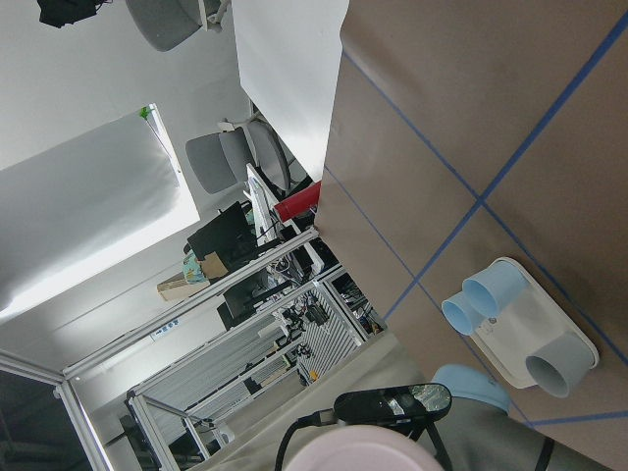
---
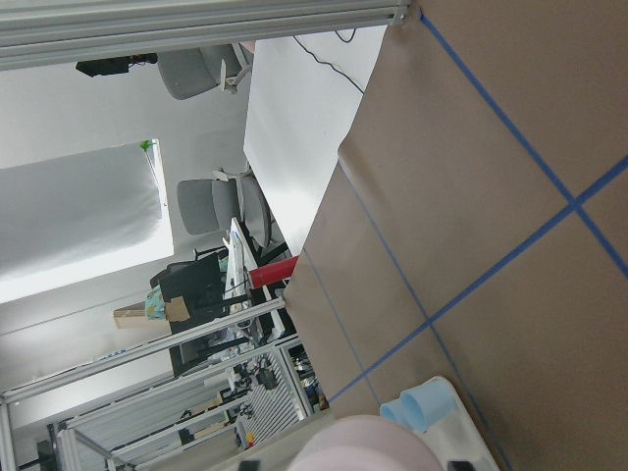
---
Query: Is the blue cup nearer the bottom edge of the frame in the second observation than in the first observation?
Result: yes
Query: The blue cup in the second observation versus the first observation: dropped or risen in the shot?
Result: dropped
